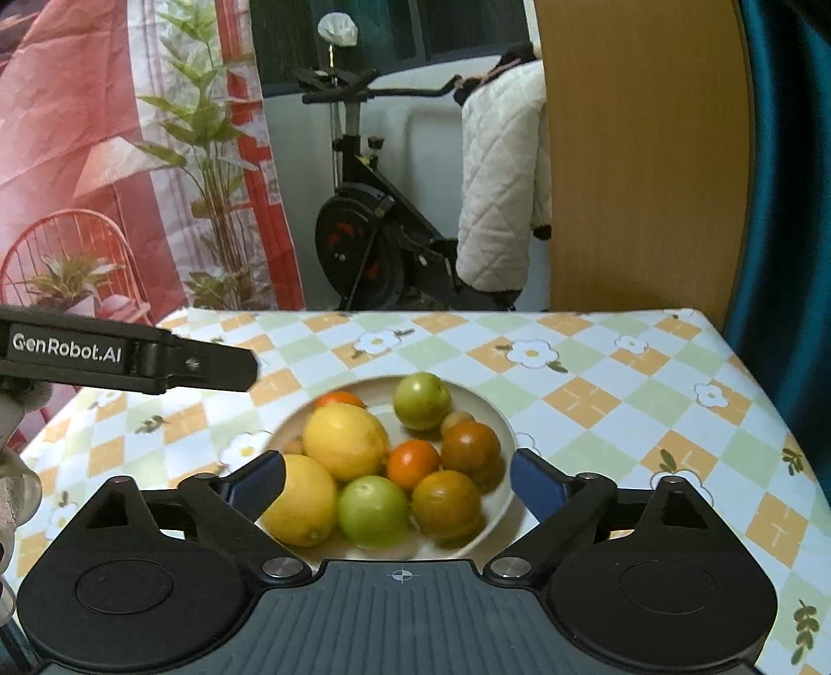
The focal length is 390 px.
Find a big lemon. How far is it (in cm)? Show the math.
Location: (344, 436)
Opposite edges: (324, 467), (369, 413)
Apparent size = sqrt((369 - 324)^2 + (467 - 413)^2) = 70 px
True size: about 4.9 cm
Distance from the camera = focal length * true size / apparent size = 390 * 4.9 / 70 = 27.3 cm
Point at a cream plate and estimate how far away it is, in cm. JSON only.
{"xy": [376, 392], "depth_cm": 35.1}
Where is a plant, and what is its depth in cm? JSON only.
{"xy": [197, 122], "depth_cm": 81.4}
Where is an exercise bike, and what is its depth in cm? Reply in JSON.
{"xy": [382, 254], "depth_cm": 128.5}
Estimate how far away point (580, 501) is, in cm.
7.7
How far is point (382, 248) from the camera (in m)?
1.268
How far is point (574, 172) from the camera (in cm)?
48.4
